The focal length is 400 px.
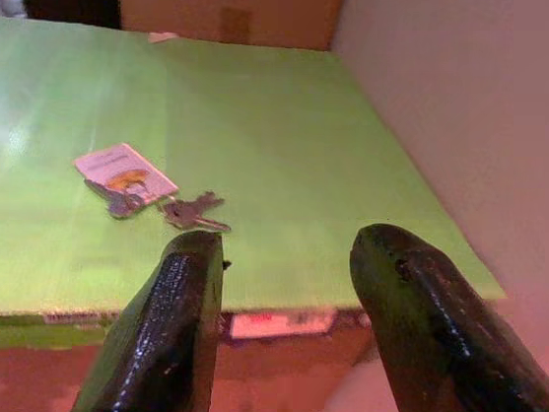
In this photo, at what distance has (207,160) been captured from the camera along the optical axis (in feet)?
1.282

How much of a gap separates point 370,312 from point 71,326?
9.38 inches

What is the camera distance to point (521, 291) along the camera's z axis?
34.2cm

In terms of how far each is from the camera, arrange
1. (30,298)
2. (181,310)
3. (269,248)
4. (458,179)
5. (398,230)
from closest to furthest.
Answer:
(181,310), (398,230), (30,298), (269,248), (458,179)

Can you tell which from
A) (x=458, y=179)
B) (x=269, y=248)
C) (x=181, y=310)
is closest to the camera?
(x=181, y=310)

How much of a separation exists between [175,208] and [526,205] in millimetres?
295

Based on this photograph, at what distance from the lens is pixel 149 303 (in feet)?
0.213

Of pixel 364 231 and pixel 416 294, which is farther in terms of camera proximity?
pixel 364 231

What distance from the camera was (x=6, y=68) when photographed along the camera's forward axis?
0.449 m

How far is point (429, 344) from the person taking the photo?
0.219 feet

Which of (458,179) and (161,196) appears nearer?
(161,196)

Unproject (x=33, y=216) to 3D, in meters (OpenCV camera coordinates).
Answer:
(-0.189, 0.008, 0.303)

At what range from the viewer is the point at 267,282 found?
299 millimetres

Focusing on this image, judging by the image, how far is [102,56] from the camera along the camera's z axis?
505 millimetres

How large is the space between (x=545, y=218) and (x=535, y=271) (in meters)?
0.044

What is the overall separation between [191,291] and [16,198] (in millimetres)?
314

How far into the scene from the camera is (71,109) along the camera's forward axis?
411 millimetres

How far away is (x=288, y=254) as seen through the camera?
12.68 inches

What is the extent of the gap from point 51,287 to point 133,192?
10.3 centimetres

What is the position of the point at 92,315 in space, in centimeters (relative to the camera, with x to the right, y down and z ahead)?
(-12.1, 7.3, 26.0)

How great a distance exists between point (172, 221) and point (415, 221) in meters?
0.226

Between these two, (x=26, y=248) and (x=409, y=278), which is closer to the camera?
(x=409, y=278)

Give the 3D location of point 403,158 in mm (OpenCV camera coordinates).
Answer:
(147, -54, 458)
